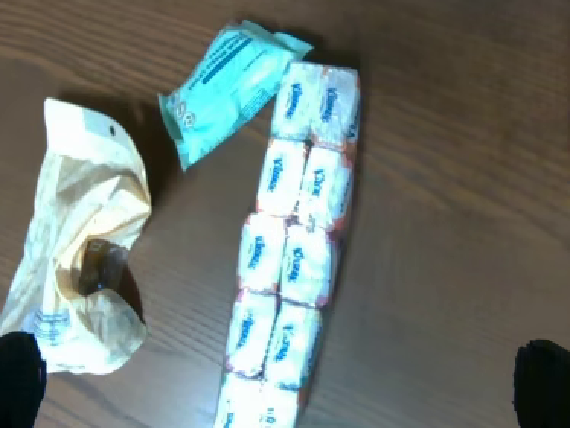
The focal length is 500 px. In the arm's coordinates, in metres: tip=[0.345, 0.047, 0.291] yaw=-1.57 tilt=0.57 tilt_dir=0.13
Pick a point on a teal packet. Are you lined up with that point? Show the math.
Teal packet: pixel (232, 86)
Spot straight below the gripper: (305, 277)
Gap right in the picture ≈ -0.056 m
Gap up in the picture ≈ 0.139 m
Picture right, in the arm's axes = (cos(yaw), sin(yaw)) = (cos(-1.57), sin(-1.57)) = (0.001, -1.000)
Picture up, in the arm's axes = (-sin(yaw), cos(yaw)) = (1.000, 0.001)
Move = gap right * picture right + gap up * picture up = -0.056 * (0.001, -1.000) + 0.139 * (1.000, 0.001) = (0.139, 0.056) m
Goal = tip + move = (0.345, 0.047) + (0.139, 0.056) = (0.484, 0.103) m
Length of the move = sqrt(0.139^2 + 0.056^2) = 0.150 m
Lined up (within 0.02 m)? 0.150 >= 0.02, so no
